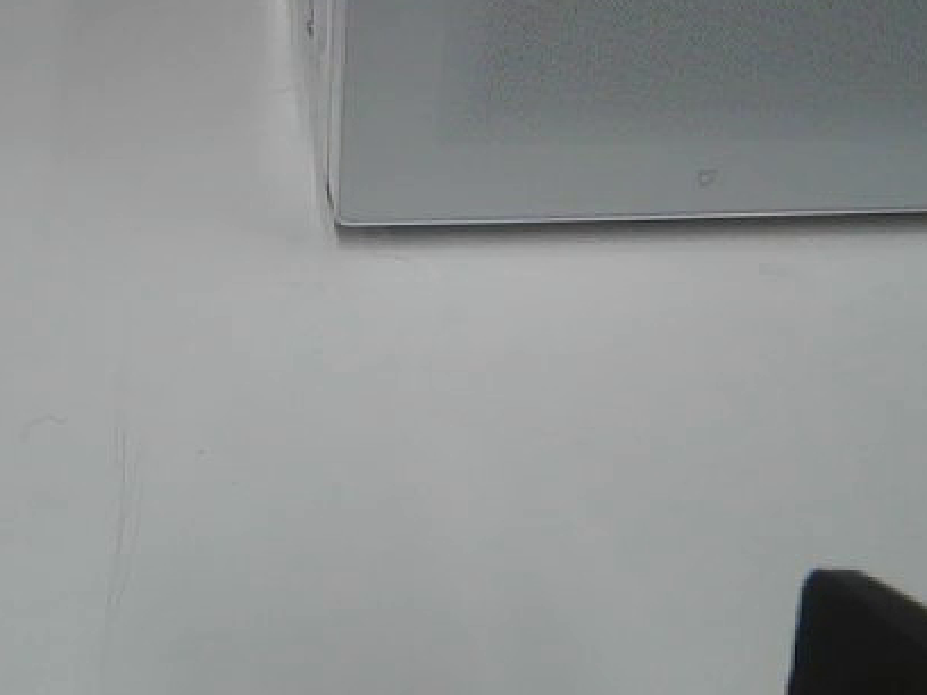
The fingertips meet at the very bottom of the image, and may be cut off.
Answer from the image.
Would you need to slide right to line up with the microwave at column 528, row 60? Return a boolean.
True
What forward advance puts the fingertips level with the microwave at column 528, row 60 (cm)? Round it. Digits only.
39
